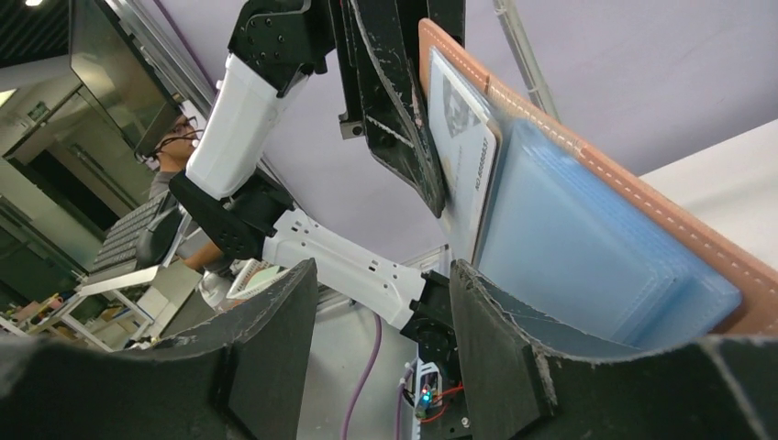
| the tan leather at (750,274) horizontal side vs hand | right |
